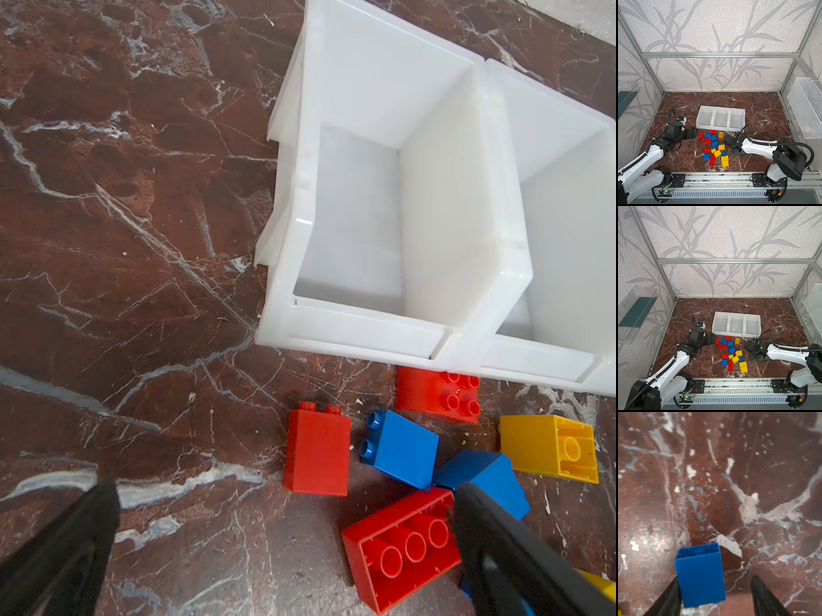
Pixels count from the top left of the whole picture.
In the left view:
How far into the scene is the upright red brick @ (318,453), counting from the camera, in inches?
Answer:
Somewhere near 7.4 inches.
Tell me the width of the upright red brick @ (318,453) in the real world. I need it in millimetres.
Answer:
It's about 36 millimetres across.
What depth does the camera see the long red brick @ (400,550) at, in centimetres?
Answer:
The camera is 18.4 centimetres from the long red brick @ (400,550).
